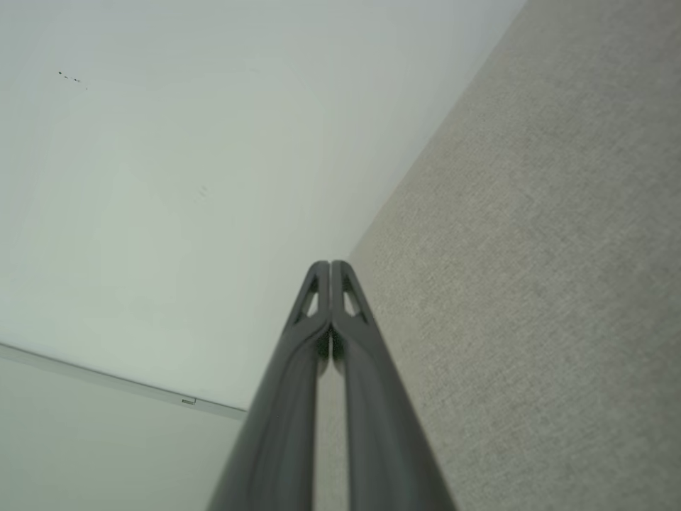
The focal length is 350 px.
1. Depth reading at the surface at (x=318, y=77)?
Approx. 53 cm
2. Depth reading at the surface at (x=578, y=24)?
Approx. 24 cm
3. Depth reading at the surface at (x=25, y=267)?
Approx. 65 cm
4. Depth reading at the surface at (x=335, y=104)?
Approx. 55 cm
5. Depth reading at the surface at (x=638, y=403)?
Approx. 13 cm
